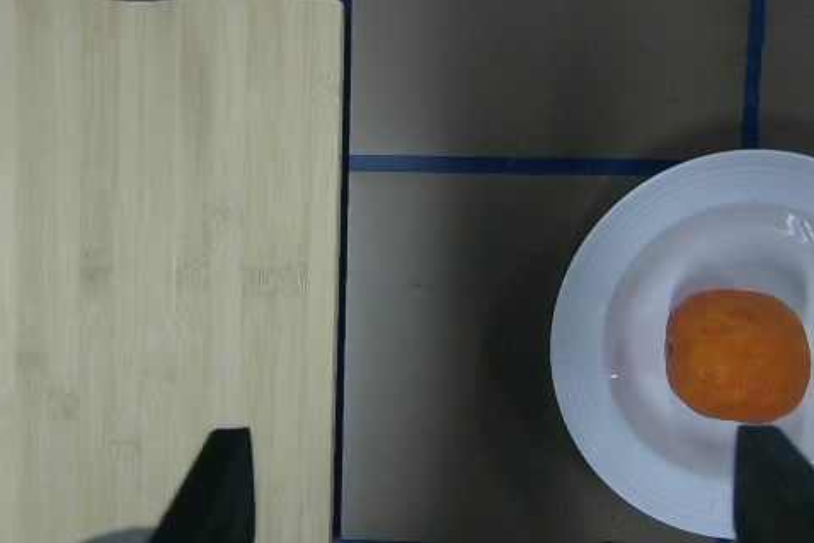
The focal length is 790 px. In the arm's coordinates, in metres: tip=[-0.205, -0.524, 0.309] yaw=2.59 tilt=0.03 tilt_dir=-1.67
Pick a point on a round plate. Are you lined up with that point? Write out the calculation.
Round plate: pixel (773, 222)
Going straight down, the gripper lands at: (454, 221)
Offset right in the picture ≈ 0.183 m
Offset up in the picture ≈ 0.001 m
Picture right, in the arm's axes = (cos(yaw), sin(yaw)) = (cos(2.59), sin(2.59)) = (-0.852, 0.524)
Picture up, in the arm's axes = (-sin(yaw), cos(yaw)) = (-0.524, -0.852)
Move = offset right × picture right + offset up × picture up = 0.183 × (-0.852, 0.524) + 0.001 × (-0.524, -0.852) = (-0.156, 0.095) m
Target = tip + move = (-0.205, -0.524) + (-0.156, 0.095) = (-0.361, -0.429) m
Length of the move = √((-0.156)² + 0.095²) = 0.183 m
Lined up (within 0.02 m)? 0.183 ≥ 0.02, so no
